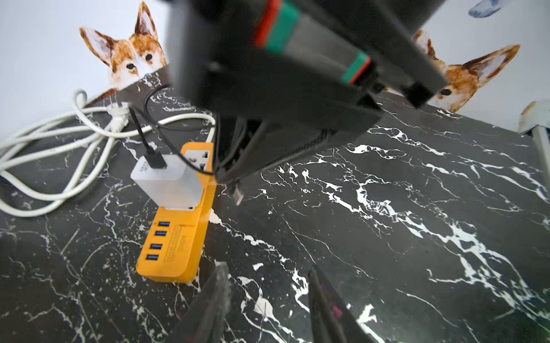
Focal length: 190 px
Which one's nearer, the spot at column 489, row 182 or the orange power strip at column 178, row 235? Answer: The orange power strip at column 178, row 235
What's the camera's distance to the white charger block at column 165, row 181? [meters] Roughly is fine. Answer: 0.18 m
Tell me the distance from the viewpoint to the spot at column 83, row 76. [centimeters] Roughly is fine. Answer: 37 cm
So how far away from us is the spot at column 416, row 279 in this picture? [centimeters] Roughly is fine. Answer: 20 cm
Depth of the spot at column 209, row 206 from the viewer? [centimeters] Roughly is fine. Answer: 24 cm
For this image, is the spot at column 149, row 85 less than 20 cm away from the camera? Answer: No
